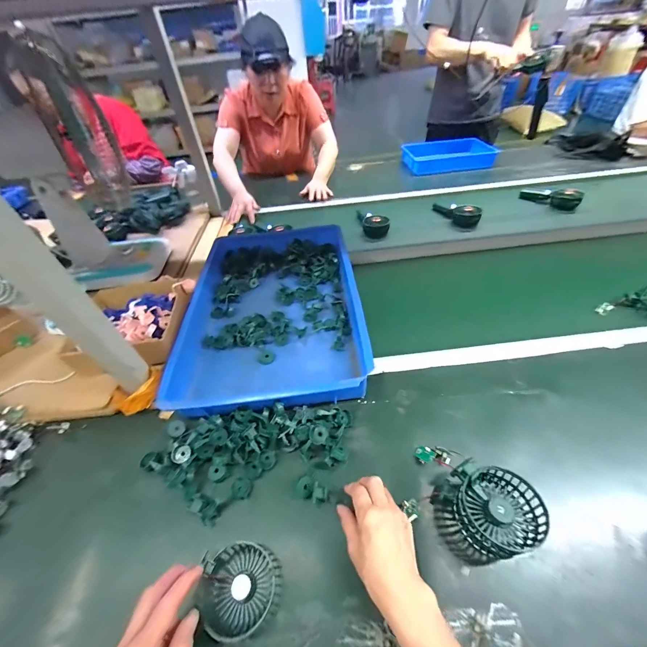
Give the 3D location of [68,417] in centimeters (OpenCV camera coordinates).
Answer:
(-47.8, 17.7, 54.3)

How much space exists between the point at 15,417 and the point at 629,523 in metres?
0.988

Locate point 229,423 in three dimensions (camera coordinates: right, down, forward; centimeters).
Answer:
(-16.2, 17.1, 49.5)

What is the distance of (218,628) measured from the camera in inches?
13.49

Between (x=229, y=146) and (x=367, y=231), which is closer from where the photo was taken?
(x=367, y=231)

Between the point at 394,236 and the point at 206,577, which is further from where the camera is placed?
the point at 394,236

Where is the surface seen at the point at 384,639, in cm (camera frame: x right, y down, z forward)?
(7.1, 36.3, 33.2)

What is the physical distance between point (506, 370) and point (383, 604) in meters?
0.417

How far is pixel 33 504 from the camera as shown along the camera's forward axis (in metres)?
0.455

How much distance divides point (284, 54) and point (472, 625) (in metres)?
1.476

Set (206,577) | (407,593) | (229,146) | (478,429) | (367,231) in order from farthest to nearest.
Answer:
1. (229,146)
2. (367,231)
3. (478,429)
4. (206,577)
5. (407,593)

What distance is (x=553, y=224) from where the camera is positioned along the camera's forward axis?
3.015 feet

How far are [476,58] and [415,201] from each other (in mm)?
672

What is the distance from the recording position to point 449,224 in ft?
3.183

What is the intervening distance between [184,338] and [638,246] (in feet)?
3.904

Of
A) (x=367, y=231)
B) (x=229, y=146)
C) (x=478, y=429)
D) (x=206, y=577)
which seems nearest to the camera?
(x=206, y=577)

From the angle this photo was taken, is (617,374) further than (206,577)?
Yes

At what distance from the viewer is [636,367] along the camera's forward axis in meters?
0.527

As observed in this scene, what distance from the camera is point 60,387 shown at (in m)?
0.574

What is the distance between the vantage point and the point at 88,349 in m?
0.541

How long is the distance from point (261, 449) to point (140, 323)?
36.9cm

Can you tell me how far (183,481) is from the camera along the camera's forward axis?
0.448 meters

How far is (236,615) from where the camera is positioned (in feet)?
1.155
